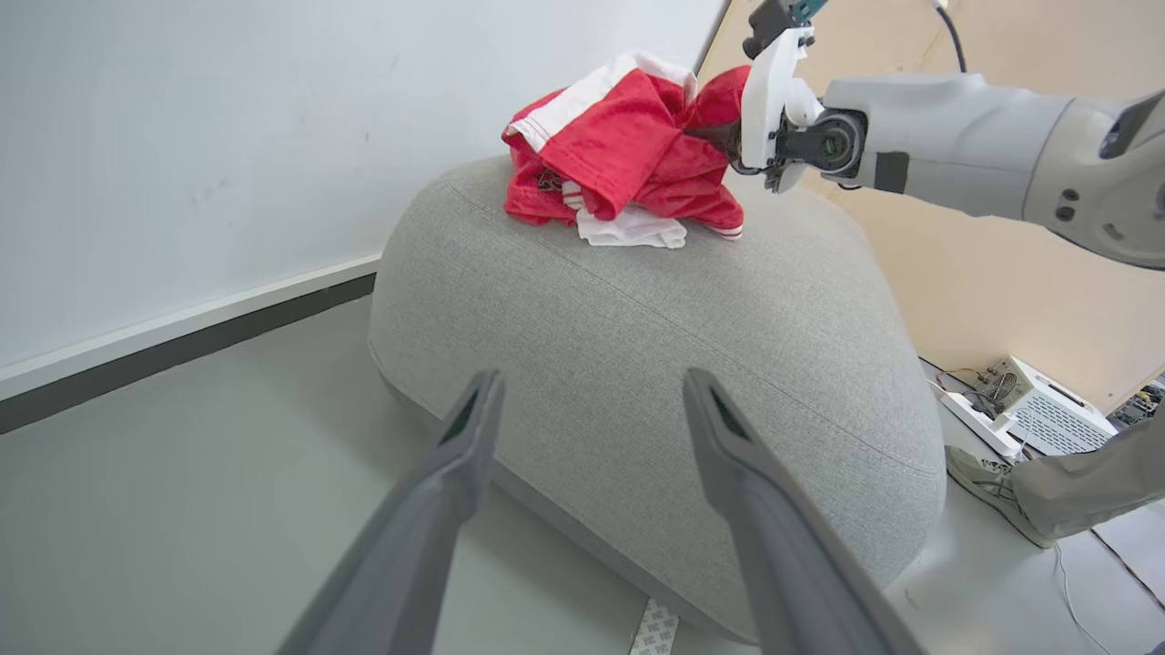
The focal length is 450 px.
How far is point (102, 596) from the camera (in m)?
0.32
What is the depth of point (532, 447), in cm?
40.3
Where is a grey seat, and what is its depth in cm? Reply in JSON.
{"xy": [656, 345], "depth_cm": 34.5}
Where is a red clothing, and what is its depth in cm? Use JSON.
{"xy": [627, 150], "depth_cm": 35.6}
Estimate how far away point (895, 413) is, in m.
0.34
